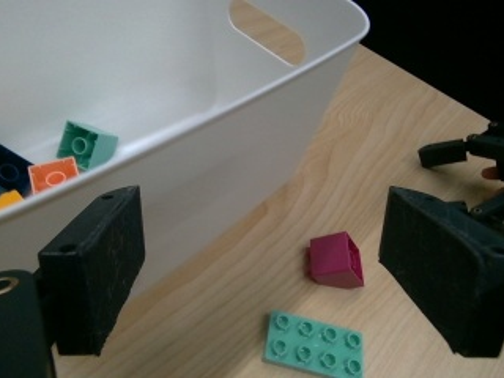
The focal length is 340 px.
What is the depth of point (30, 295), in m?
0.060
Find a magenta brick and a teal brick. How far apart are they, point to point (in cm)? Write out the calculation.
Magenta brick: pixel (336, 270), depth ~ 23.8 cm
Teal brick: pixel (312, 347), depth ~ 21.9 cm
Gap in the image plane ~ 5.0 cm
Depth gap = 23.8 - 21.9 = 1.9 cm
Total distance = sqrt(gap in the image plane**2 + depth gap**2) = sqrt(5.0**2 + 1.9**2) = 5.3 cm
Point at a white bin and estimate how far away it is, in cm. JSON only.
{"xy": [144, 68], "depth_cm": 31.8}
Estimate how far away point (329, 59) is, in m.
0.173
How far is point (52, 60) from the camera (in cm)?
25.5
